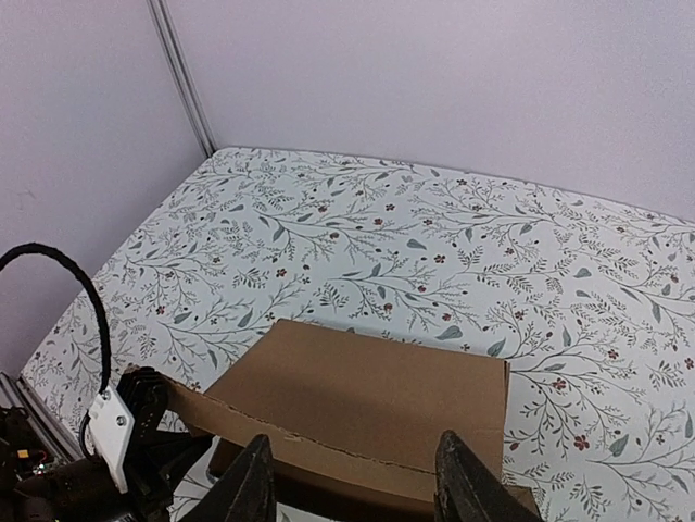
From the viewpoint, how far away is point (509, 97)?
20.72 inches

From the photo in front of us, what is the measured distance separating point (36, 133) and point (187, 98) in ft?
1.28

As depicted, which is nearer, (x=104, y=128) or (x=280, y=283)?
(x=280, y=283)

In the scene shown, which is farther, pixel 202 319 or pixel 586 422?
pixel 202 319

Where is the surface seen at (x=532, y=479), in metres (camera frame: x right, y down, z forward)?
(0.189, 0.226, 0.303)

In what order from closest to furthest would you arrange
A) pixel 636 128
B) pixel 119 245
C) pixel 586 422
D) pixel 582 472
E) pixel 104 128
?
pixel 582 472 < pixel 586 422 < pixel 636 128 < pixel 104 128 < pixel 119 245

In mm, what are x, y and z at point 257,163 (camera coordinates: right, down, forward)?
(-203, -212, 792)

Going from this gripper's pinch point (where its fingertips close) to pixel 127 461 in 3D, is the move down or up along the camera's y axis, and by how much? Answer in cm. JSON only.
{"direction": "down", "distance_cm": 9.8}

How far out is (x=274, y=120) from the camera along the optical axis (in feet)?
2.52

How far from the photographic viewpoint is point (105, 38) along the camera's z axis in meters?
0.55

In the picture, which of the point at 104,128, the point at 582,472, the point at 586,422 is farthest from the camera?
the point at 104,128

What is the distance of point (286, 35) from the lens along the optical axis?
23.76 inches

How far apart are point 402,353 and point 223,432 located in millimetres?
211

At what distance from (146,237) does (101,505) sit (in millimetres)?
590

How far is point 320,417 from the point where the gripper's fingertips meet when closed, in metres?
0.20

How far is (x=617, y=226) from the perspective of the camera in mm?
512

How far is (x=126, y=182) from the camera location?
2.326 ft

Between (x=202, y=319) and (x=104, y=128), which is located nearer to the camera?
(x=202, y=319)

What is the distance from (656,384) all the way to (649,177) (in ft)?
1.20

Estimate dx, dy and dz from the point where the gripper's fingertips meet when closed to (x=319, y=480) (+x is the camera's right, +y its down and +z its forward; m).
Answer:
(-0.032, 0.178, 0.246)

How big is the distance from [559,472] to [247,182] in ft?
2.40

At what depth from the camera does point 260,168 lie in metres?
0.78

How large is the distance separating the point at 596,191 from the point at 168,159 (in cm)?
92.9

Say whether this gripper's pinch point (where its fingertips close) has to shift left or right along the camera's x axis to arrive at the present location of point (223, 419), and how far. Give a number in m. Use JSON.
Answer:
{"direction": "left", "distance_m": 0.083}

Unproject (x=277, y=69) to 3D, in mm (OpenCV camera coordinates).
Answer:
(-144, -380, 667)

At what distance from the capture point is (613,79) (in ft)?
1.38

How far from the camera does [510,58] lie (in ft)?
1.57
